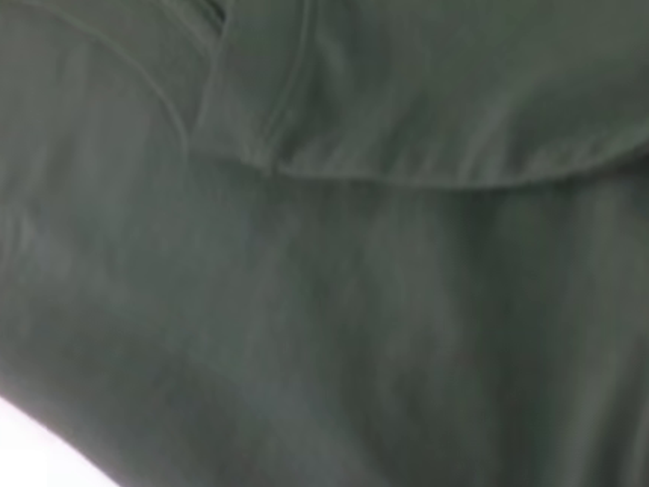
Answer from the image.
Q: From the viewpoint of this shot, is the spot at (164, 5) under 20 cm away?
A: No
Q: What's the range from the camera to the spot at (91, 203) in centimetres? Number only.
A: 28.8
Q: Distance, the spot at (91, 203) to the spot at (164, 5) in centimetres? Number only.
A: 6.4
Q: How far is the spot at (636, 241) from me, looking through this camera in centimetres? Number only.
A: 19.9
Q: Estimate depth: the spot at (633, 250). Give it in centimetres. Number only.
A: 19.9
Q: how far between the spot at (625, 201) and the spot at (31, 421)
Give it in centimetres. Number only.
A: 19.8
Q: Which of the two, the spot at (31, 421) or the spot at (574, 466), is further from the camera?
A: spot at (31, 421)
